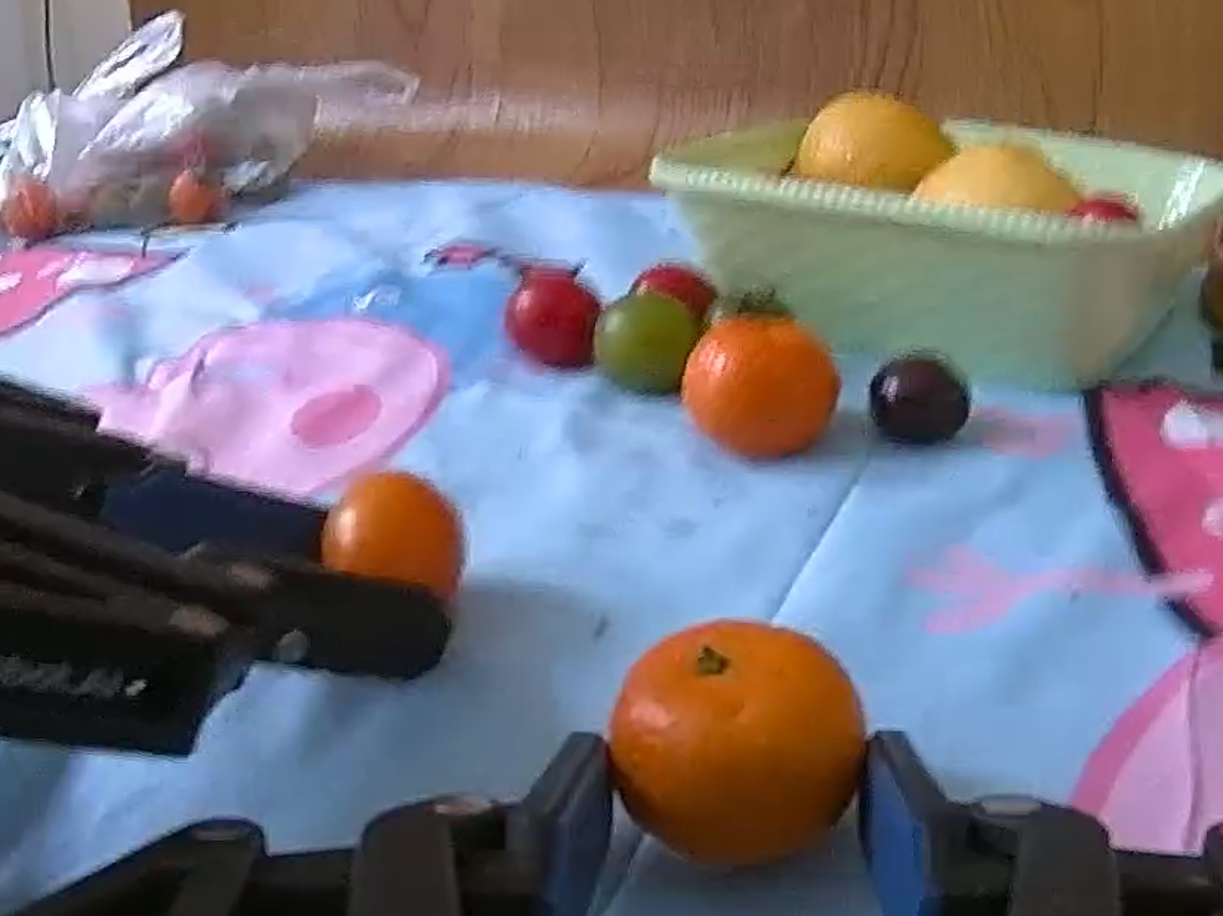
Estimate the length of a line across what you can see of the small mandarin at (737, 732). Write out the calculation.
Real span ~ 3.2 cm
Edges: (703, 862), (766, 623)
Span in pixels = sqrt((766 - 703)**2 + (862 - 623)**2) = 247 px
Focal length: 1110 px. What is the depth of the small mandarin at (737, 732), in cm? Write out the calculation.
Distance from the camera = focal length * real span / span in pixels = 1110 * 3.2 / 247 = 14.4 cm
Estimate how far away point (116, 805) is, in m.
0.170
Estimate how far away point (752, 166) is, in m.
0.392
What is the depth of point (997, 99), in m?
0.500
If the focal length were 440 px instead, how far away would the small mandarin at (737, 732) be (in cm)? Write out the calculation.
Distance from the camera = focal length * real span / span in pixels = 440 * 3.2 / 247 = 5.7 cm
